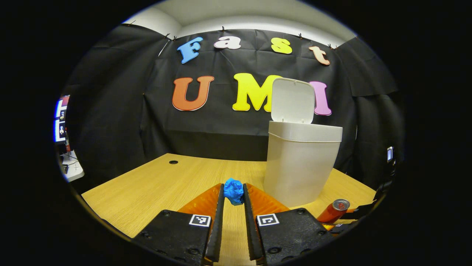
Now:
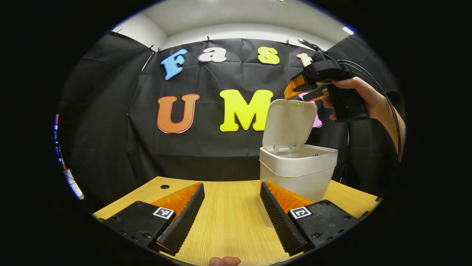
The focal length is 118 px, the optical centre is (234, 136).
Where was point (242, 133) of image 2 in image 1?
[253, 114]
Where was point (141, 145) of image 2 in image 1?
[154, 122]
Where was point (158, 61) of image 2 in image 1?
[174, 48]
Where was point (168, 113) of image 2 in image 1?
[183, 92]
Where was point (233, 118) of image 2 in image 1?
[246, 99]
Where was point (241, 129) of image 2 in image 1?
[253, 109]
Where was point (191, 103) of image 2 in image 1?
[206, 84]
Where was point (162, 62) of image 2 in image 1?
[178, 48]
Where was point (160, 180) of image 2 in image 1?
[169, 157]
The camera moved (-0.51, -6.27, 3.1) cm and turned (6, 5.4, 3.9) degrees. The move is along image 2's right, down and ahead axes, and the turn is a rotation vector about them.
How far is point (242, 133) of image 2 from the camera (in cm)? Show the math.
Match in image 1: (253, 114)
Lens distortion: small
With the camera's turn undone = (253, 114) rotated by (-6, -5.4, -3.9) degrees = (240, 126)
Shift in y = 126 - 133 = -7 px, too small to triangulate
Estimated depth: about 63.8 cm
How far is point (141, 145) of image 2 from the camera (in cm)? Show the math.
Match in image 1: (154, 122)
Lens distortion: too large to triangulate
Estimated depth: about 58.2 cm
